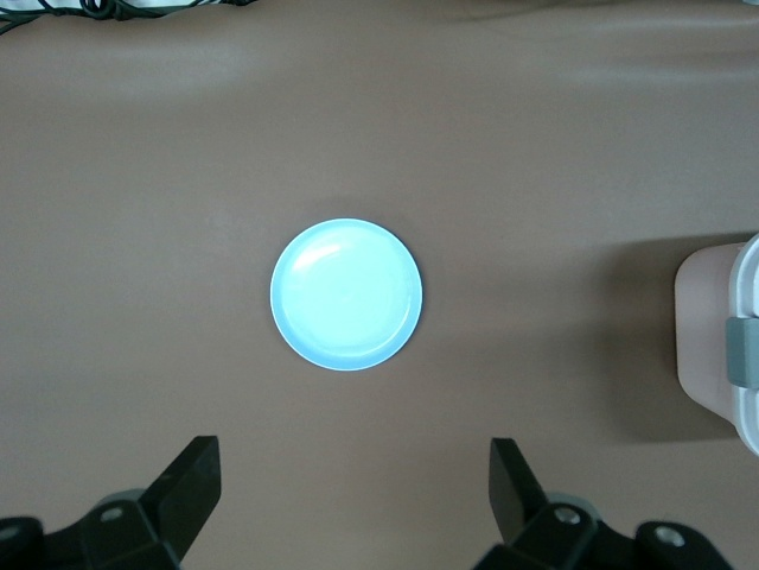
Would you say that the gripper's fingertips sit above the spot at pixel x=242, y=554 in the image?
yes
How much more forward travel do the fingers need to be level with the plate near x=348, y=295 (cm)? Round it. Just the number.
41
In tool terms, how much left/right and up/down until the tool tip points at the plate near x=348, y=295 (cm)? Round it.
left 3, up 2
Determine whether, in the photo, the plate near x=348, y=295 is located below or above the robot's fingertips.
above
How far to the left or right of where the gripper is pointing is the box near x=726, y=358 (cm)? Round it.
right 34
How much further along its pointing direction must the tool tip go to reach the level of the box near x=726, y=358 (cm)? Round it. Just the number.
27
